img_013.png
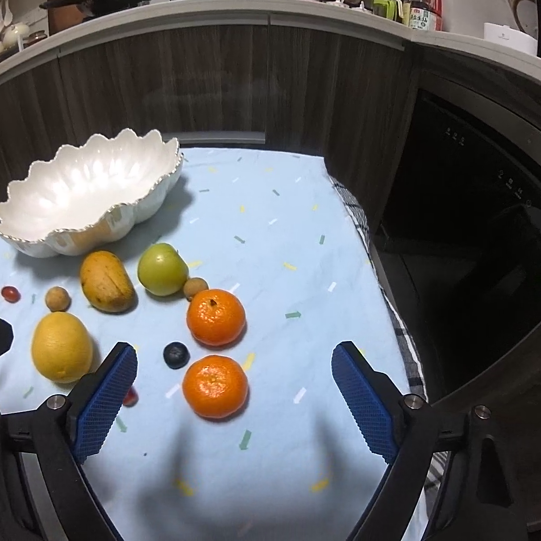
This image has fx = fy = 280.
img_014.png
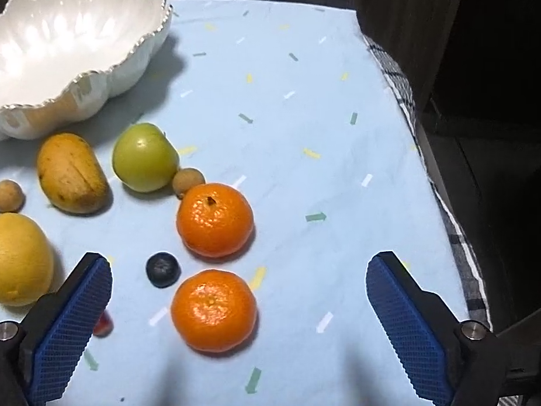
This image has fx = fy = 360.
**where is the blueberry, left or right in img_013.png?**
left

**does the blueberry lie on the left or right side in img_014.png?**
left

